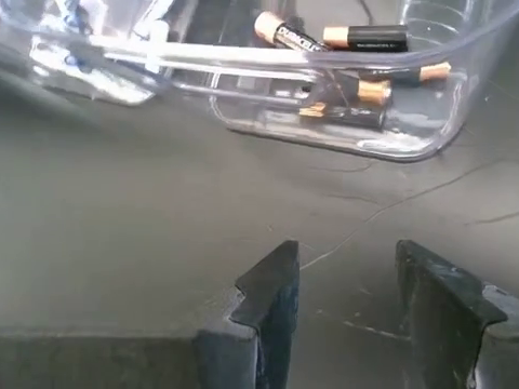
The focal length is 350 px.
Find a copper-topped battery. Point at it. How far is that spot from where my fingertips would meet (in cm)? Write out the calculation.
Where the fingertips would meet: pixel (342, 256), depth ≈ 10.9 cm
Copper-topped battery: pixel (357, 38), depth ≈ 18.9 cm
Forward = object depth - fingertip depth = 18.9 - 10.9 = 8.0 cm
Right of the fingertips ≈ 1.6 cm
Down from the fingertips ≈ -10.4 cm
Total distance = √(forward² + right² + down²) = √(8.0² + 1.6² + (-10.4)²) = 13.2 cm
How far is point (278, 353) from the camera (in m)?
0.078
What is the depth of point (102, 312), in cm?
21.3
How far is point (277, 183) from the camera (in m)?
0.194
